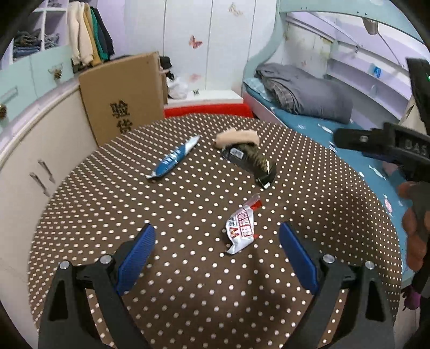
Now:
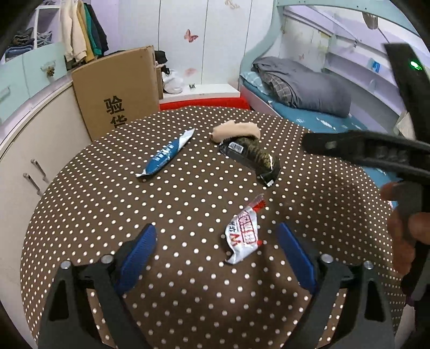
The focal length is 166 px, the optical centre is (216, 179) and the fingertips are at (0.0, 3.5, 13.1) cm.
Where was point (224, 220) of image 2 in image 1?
[225, 217]
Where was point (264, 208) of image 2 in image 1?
[260, 207]
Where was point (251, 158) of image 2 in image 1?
[250, 163]
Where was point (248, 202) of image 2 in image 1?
[246, 201]
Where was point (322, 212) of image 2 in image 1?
[316, 212]
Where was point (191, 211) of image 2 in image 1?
[196, 209]
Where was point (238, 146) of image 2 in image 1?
[239, 152]
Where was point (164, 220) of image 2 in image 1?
[171, 216]
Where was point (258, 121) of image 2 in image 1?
[258, 128]
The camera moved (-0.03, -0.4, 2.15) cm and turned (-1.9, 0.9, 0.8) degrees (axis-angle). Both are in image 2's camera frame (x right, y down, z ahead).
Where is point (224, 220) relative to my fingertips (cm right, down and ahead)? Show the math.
Match in image 1: (225, 217)
Lens distortion: small
Corrected for the turn = (225, 217) rotated by (1.9, -0.9, -0.8) degrees = (223, 211)
Disparity in y = 211 − 220 = -9 px, too small to triangulate
Depth by eye ≈ 15.1 cm
Right of the camera ≈ 0.7 cm
Down from the camera ≈ 3.9 cm
From the fingertips = (right, down, depth) − fingertips = (0.7, 3.9, 15.1) − (0.0, 3.5, 13.1) = (0.7, 0.4, 2.0) cm
Is that point where the fingertips would close? no
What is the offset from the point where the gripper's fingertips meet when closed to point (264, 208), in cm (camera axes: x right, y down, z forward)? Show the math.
Match in image 1: (260, 207)
Lens distortion: small
Corrected for the turn = (260, 207) rotated by (1.9, -0.9, -0.8) degrees = (257, 201)
Disparity in x = 257 − 264 = -7 px, too small to triangulate
Depth by eye ≈ 16.1 cm
Right of the camera ≈ 4.9 cm
Down from the camera ≈ 3.0 cm
From the fingertips = (right, down, depth) − fingertips = (4.9, 3.0, 16.1) − (0.0, 3.5, 13.1) = (4.9, -0.5, 3.0) cm
Is that point where the fingertips would close? no
